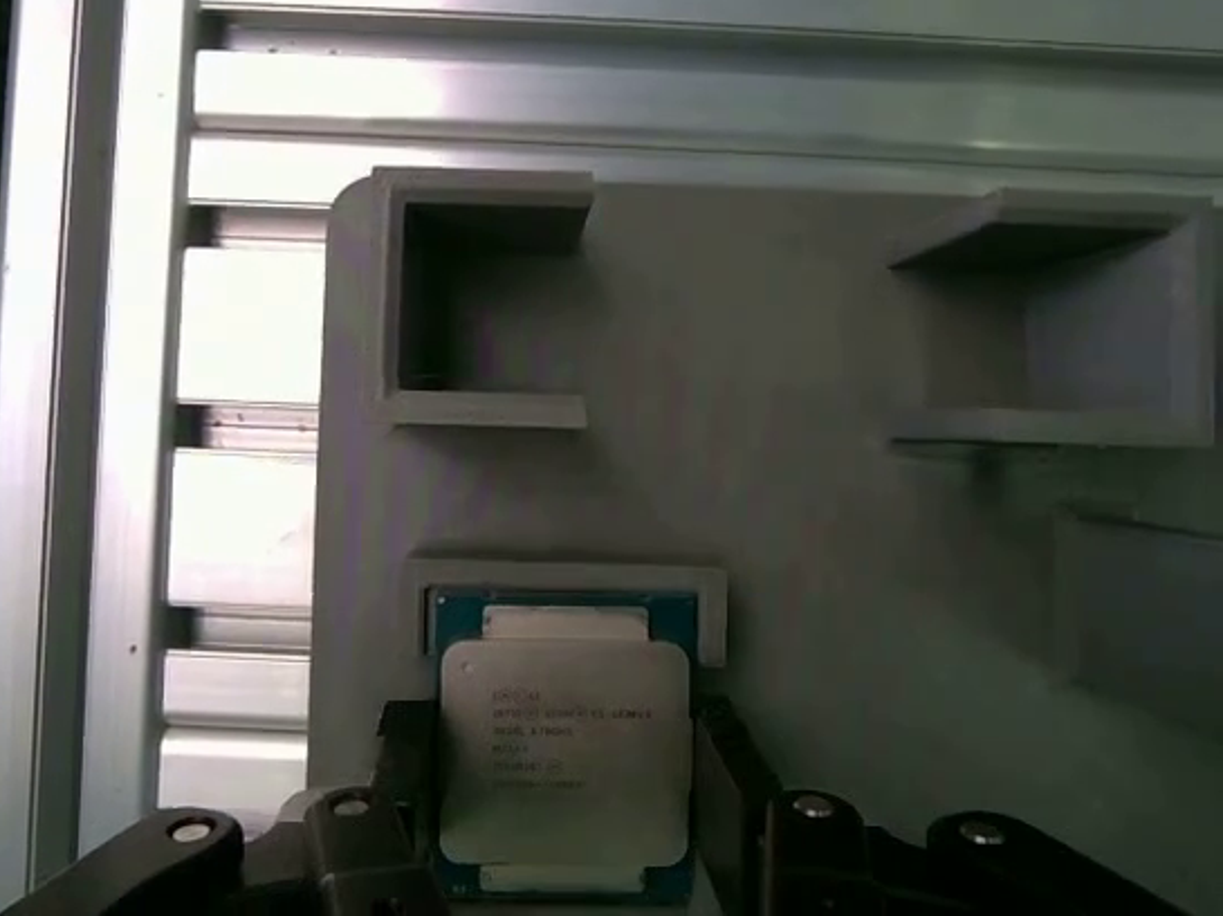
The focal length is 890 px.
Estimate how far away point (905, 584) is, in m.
0.169
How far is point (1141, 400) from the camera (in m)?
0.139
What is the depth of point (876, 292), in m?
0.171
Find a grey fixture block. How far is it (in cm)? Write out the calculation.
Pixel: (1060, 304)
Edges: (916, 318), (1212, 318)
Span in pixels = 1212 - 916 = 296 px
Physical span ~ 4.8 cm
Distance from the camera = focal length * physical span / span in pixels = 890 * 4.8 / 296 = 14.4 cm
